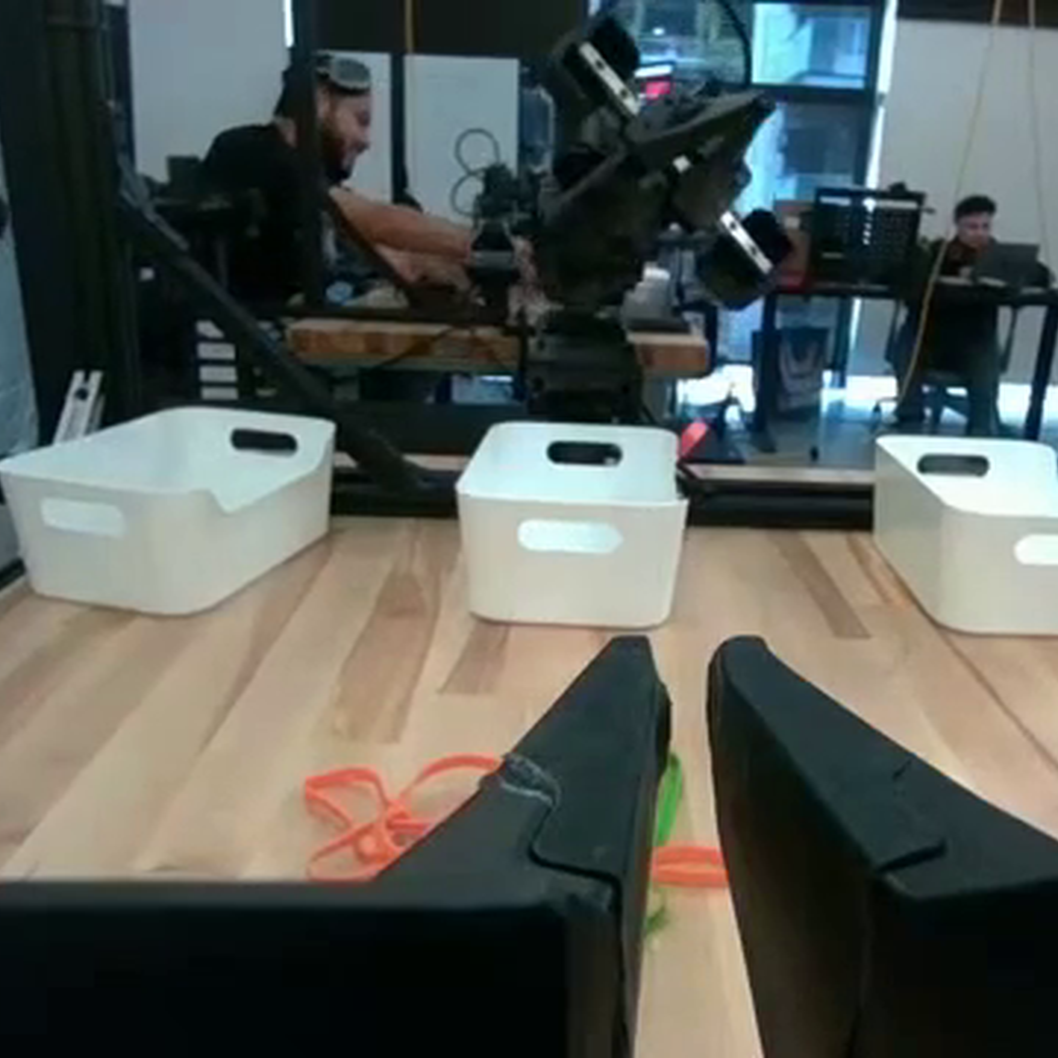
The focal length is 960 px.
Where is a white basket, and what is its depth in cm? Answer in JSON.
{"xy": [171, 504], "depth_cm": 54.6}
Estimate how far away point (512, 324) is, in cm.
175.6
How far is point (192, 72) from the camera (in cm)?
339.4
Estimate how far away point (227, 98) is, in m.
3.418
